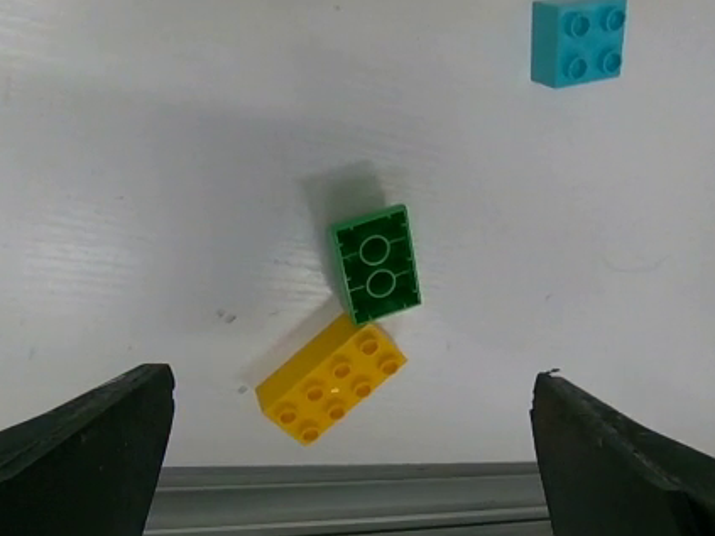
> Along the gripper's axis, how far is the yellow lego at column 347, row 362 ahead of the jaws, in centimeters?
8.7
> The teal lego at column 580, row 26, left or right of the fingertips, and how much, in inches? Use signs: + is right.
3.3
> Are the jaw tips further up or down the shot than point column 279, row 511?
up
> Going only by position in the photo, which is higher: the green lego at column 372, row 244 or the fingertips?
the green lego at column 372, row 244
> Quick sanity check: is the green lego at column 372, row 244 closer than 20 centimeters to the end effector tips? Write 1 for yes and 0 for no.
1
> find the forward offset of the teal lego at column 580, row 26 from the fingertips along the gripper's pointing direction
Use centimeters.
16.8
